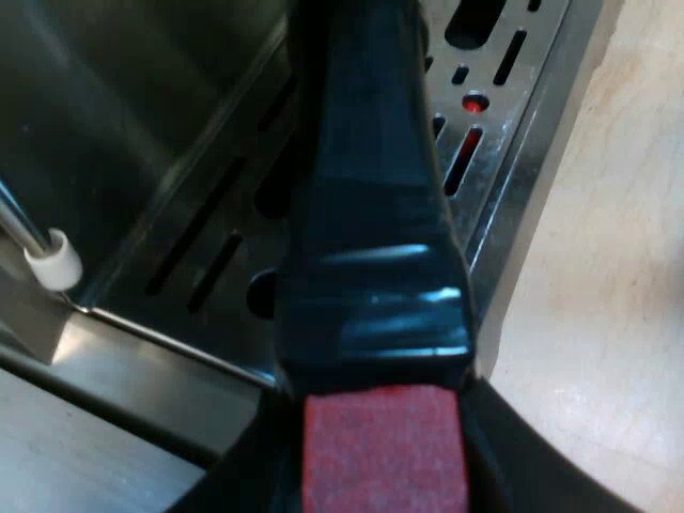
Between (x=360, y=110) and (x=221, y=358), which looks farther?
(x=221, y=358)

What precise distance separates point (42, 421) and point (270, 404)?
13.6cm

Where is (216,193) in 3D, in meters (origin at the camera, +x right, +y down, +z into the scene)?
(-0.050, -0.029, 0.240)

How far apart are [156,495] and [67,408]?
41 mm

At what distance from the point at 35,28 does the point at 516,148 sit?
169mm

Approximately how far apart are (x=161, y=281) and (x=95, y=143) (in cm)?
5.0

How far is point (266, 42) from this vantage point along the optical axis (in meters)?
0.28

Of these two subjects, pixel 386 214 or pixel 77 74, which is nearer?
pixel 386 214

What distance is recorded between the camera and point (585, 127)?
12.95 inches

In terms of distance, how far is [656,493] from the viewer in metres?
0.24

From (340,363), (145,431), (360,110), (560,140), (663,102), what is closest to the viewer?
(340,363)

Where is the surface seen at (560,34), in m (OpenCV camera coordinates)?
(0.092, -0.104, 0.285)

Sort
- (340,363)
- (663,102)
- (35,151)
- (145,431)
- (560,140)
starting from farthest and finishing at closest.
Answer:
(663,102)
(560,140)
(145,431)
(35,151)
(340,363)

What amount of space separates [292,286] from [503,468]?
3.5cm

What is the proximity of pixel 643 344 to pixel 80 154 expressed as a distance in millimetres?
224

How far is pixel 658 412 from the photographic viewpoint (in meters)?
0.25

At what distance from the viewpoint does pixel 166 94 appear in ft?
0.74

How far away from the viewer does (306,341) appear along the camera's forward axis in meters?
0.08

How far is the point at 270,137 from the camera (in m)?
0.26

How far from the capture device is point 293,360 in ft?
0.26

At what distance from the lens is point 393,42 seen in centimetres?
10.6

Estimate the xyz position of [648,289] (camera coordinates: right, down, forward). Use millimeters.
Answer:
(128, 7, 281)

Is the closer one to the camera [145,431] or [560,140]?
[145,431]
